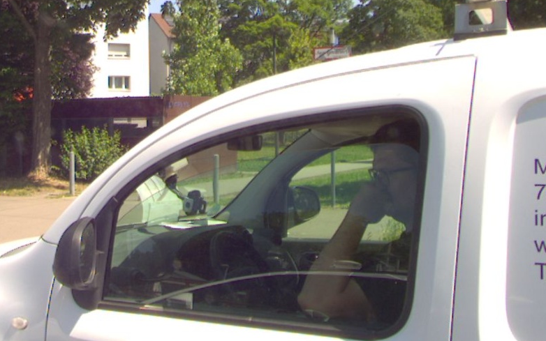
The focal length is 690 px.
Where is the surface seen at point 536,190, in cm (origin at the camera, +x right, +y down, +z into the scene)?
(56, 4, 167)

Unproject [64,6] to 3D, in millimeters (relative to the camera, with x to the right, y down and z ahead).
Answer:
(-4645, -3550, 14709)

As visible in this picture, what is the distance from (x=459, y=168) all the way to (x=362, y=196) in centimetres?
33

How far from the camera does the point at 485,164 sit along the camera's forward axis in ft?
5.54

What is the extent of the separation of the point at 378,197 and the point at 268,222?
162 cm

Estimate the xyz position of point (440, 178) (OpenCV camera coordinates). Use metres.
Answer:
(0.39, 0.02, 1.82)

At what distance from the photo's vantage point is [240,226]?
3430mm

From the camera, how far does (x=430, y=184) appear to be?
1.69 meters

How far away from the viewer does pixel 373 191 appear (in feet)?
6.49

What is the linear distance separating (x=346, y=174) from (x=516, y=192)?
1.22 ft

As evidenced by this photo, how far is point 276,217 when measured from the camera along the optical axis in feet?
11.3

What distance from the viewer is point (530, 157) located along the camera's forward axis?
5.52 feet

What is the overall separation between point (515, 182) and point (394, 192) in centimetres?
37

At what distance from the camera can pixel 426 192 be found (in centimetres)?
186

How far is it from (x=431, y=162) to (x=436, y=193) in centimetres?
8

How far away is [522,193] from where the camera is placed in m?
1.66

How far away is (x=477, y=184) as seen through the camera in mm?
1675

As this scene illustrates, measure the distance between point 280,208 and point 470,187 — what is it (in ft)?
6.04
